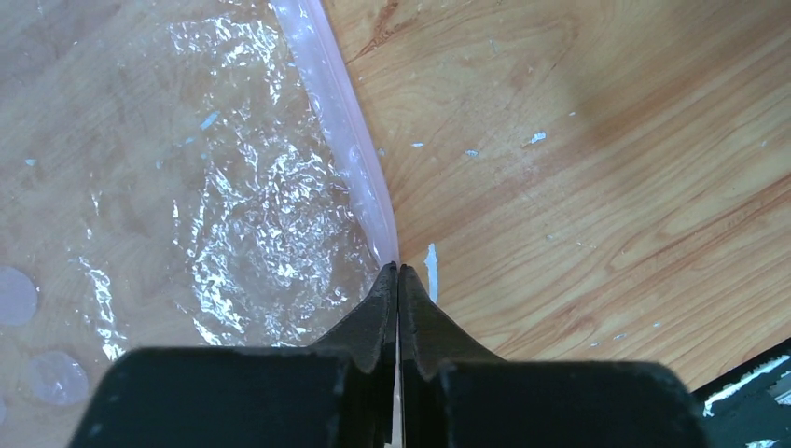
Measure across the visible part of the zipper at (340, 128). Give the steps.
Actual size ≈ 1.7 cm
Edge pixels: (323, 135), (364, 119)
Size in pixels = √((364 − 323)² + (135 − 119)²) = 44 px
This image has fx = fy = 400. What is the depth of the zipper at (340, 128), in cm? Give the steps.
Distance from the camera = focal length × actual size / size in pixels = 400 × 1.7 / 44 = 15.5 cm
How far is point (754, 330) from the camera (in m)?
0.17
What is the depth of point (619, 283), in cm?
16.9
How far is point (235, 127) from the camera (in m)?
0.15
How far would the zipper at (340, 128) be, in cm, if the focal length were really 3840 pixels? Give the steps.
Distance from the camera = focal length × actual size / size in pixels = 3840 × 1.7 / 44 = 148.4 cm
